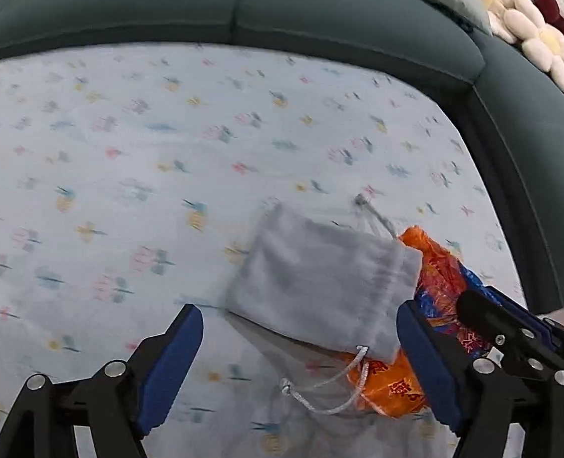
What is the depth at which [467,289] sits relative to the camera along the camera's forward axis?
137 millimetres

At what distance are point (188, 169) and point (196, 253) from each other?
62mm

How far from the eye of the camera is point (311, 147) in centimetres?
23.4

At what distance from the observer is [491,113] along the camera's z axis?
0.629 m

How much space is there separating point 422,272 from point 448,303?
23 millimetres

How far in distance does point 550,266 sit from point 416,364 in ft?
2.032

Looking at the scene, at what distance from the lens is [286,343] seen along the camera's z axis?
162 millimetres

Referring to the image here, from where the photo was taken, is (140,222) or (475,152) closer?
(140,222)

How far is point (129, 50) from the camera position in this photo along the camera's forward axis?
257 mm

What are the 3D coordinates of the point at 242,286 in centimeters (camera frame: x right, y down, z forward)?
(-2.2, 3.2, 16.8)

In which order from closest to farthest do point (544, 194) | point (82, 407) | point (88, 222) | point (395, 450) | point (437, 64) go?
point (82, 407), point (395, 450), point (88, 222), point (544, 194), point (437, 64)

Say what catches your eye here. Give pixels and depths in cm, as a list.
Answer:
- wrapper (389, 389): 11.6 cm
- grey drawstring pouch (322, 282): 15.9 cm

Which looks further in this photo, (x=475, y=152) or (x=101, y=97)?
(x=475, y=152)

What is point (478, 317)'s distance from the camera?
0.120 m

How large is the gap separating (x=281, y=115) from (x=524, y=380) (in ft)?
0.795

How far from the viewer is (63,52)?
242 millimetres

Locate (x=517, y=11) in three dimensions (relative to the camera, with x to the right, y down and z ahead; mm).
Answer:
(991, -928, 756)

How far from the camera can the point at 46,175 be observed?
0.176 metres
